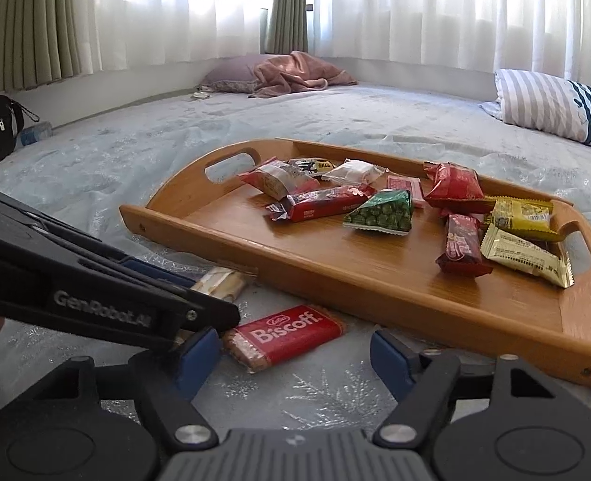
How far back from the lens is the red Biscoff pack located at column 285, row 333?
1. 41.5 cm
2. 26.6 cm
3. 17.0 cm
3.
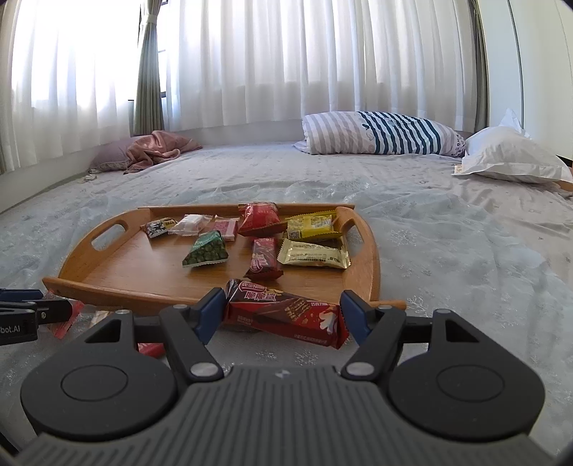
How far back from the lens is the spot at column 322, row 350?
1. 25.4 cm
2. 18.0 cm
2.
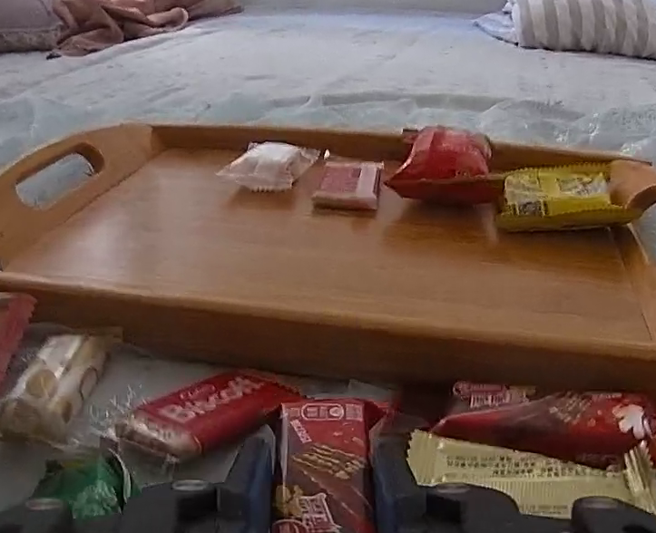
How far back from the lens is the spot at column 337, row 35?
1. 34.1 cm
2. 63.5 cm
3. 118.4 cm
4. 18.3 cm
3.
